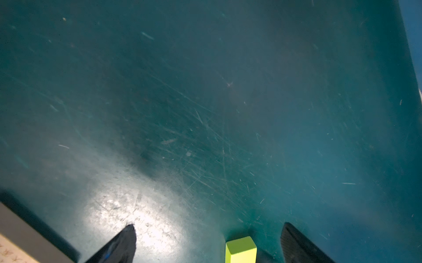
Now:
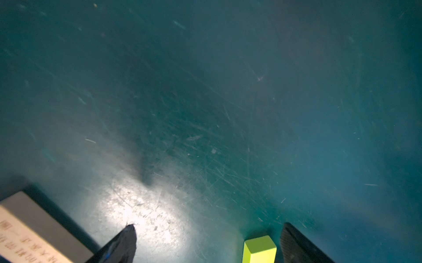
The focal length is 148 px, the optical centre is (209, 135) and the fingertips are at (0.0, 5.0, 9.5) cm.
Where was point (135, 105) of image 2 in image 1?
[107, 111]
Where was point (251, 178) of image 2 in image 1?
[228, 180]
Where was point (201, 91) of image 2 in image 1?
[172, 96]
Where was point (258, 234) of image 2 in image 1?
[240, 235]
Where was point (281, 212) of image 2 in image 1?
[261, 212]
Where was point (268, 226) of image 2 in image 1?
[249, 227]
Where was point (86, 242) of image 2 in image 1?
[62, 247]
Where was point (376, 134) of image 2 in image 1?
[349, 134]
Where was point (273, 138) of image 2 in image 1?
[247, 140]
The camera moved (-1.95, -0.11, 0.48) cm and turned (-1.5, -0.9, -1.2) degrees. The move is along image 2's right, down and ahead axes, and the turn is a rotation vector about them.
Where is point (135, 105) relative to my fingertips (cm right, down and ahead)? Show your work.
Match in image 1: (107, 111)
Lens distortion: small
With the camera's turn undone = (107, 111) rotated by (1.5, 0.9, 1.2) degrees = (110, 105)
Shift in x = 110 - 135 = -25 px
Pixels from centre = 110 - 209 = -99 px
Depth = (focal length × move right - pixels from centre × move ahead) / shift = (148 × (-1.95) - (-99) × 0.48) / (-25) = (-288.6 - (-47.52)) / (-25) = -241.08 / (-25) = 9.6 cm
Right of the camera ≈ -4.8 cm
Down from the camera ≈ -1.8 cm
From the fingertips = (right, down, depth) - fingertips = (-4.8, -1.8, 9.6) - (0.0, 5.0, 9.5) = (-4.8, -6.8, 0.1) cm
If I closed now, would that point be between the fingertips? no
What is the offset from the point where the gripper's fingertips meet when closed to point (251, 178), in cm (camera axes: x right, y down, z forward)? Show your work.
Match in image 1: (228, 180)
Lens distortion: small
With the camera's turn undone = (228, 180) rotated by (1.5, 0.9, 1.2) degrees = (229, 176)
Shift in x = 229 - 251 = -22 px
Pixels from centre = 229 - 209 = 20 px
Depth = (focal length × move right - pixels from centre × move ahead) / shift = (148 × (-1.95) - 20 × 0.48) / (-22) = (-288.6 - 9.6) / (-22) = -298.2 / (-22) = 13.6 cm
Right of the camera ≈ 3.9 cm
Down from the camera ≈ 3.8 cm
From the fingertips = (right, down, depth) - fingertips = (3.9, 3.8, 13.6) - (0.0, 5.0, 9.5) = (3.9, -1.2, 4.1) cm
If I closed now, would that point be between the fingertips? no
